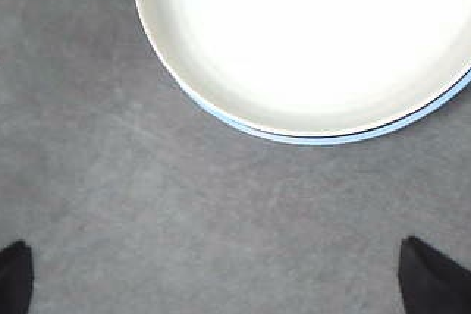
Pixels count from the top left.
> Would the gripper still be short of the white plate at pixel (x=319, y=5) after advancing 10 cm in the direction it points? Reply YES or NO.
YES
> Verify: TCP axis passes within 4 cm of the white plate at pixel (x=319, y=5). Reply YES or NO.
NO
